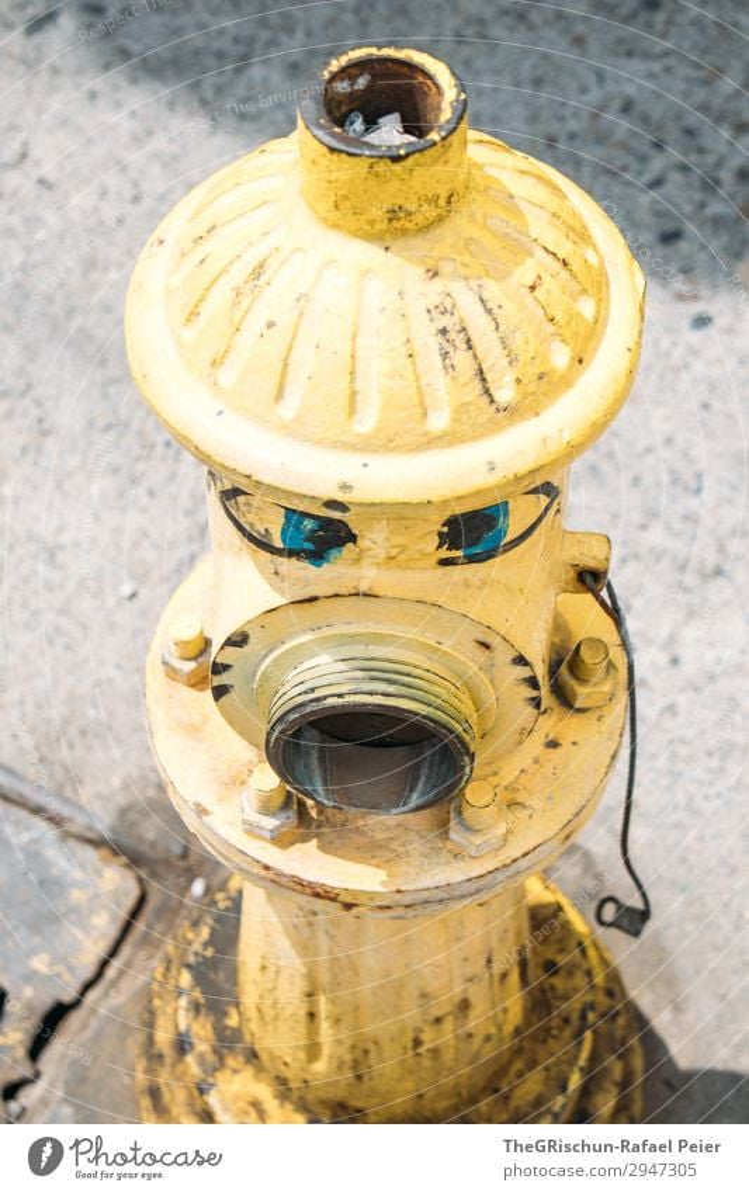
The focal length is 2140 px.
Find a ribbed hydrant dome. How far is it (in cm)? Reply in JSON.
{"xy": [384, 307], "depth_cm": 106.2}
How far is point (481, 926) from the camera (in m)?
1.478
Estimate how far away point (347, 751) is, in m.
1.323
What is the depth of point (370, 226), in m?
1.068
